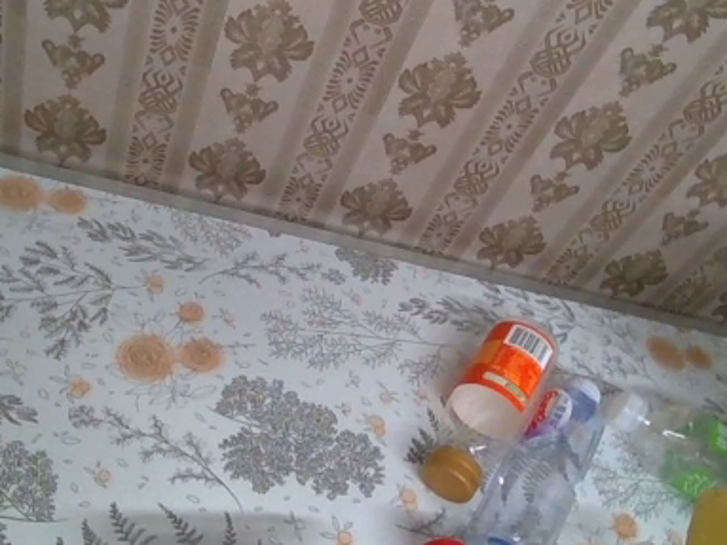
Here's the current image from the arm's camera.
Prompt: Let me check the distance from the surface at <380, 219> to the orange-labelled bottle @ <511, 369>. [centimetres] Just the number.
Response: 20.5

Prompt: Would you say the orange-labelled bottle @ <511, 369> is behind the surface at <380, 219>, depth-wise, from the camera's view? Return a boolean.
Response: False

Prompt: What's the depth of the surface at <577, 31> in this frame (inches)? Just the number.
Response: 22.1

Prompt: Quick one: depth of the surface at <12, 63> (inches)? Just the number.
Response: 22.0

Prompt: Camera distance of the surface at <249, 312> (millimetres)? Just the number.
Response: 589

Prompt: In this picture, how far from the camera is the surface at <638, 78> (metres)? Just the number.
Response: 0.595

